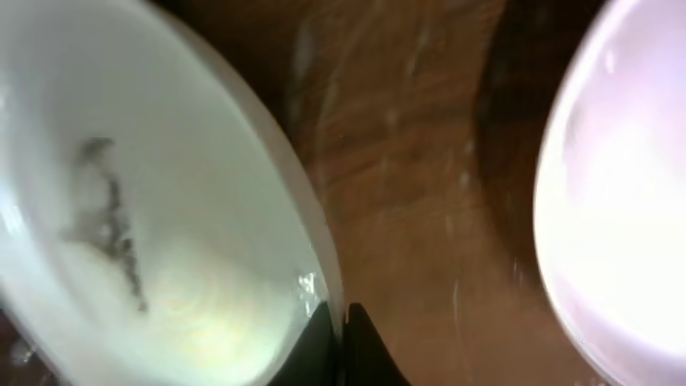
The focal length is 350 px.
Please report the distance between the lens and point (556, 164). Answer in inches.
about 4.6in
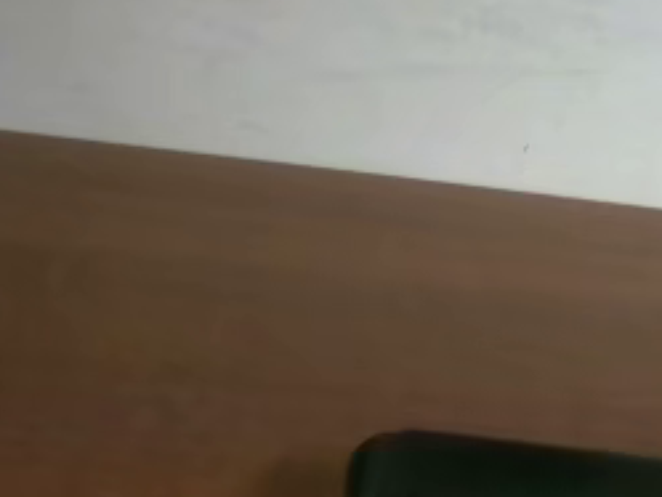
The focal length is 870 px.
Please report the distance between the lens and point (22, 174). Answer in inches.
about 22.6in
